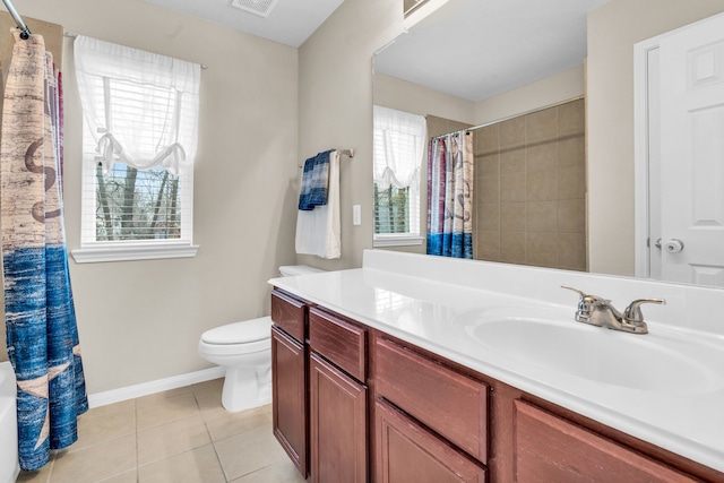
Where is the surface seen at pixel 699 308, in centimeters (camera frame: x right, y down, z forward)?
(82, 16, 86)

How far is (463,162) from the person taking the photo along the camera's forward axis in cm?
150

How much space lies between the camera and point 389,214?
192 centimetres

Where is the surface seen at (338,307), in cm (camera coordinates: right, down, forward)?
(-8, 22, 118)

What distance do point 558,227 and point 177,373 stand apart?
2.50 meters

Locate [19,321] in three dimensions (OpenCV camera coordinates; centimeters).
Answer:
(-155, 36, 159)

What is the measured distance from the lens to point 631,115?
3.24 ft

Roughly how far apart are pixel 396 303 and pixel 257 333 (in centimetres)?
124

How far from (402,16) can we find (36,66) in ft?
5.87

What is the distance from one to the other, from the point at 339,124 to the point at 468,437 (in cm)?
201

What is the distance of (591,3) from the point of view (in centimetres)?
108

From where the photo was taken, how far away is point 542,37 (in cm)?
121

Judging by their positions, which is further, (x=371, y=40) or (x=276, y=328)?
(x=371, y=40)

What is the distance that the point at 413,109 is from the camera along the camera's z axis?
5.75 ft

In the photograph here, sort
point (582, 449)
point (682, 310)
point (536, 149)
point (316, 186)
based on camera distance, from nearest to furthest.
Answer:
point (582, 449), point (682, 310), point (536, 149), point (316, 186)

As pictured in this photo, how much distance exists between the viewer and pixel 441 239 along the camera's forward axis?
159cm

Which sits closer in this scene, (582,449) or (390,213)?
(582,449)

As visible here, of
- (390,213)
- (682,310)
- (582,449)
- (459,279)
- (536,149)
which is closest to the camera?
(582,449)

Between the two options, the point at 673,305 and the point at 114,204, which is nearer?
the point at 673,305

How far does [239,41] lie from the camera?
2580mm

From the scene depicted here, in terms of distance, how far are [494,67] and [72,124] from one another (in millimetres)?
2323

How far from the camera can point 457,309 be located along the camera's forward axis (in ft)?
3.63

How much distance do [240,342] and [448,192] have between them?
4.62ft
